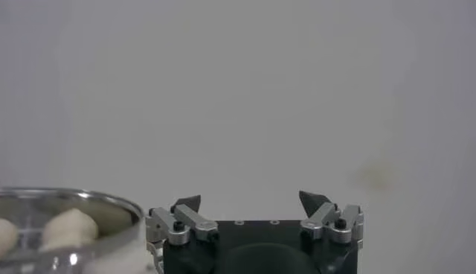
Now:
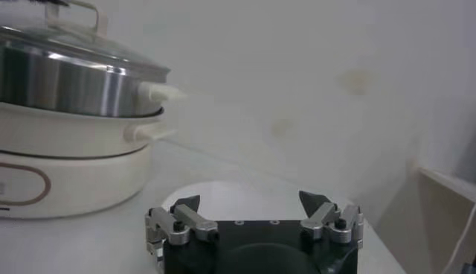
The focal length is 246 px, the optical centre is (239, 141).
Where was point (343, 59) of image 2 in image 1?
[351, 153]
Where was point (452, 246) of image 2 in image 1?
out of view
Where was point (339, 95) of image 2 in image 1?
[357, 195]
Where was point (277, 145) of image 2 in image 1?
hidden
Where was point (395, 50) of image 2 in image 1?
[409, 135]
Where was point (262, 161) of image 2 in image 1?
out of view
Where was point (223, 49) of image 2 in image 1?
[217, 160]
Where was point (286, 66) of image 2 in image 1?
[288, 170]
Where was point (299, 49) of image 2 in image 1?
[299, 150]
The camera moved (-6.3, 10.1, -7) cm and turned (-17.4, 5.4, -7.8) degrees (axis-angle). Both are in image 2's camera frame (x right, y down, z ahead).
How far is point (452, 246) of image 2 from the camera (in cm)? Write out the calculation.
Match in image 1: out of view, so can't triangulate
Depth by eye ≈ 69.5 cm
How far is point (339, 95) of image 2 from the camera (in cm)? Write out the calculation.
Match in image 1: (357, 195)
Lens distortion: small
Without the rotation = (357, 195) rotated by (17.4, -5.4, 7.8) degrees = (324, 132)
Disparity in y = 132 − 95 = 37 px
Pixels from centre = 132 − 141 = -9 px
Depth = (focal length × move down − pixels from centre × move ahead) ÷ disparity = (246 × 10.1 − (-9) × (-7)) ÷ 37 = (2484.6 − 63) ÷ 37 = 2421.6 ÷ 37 = 65.4 cm
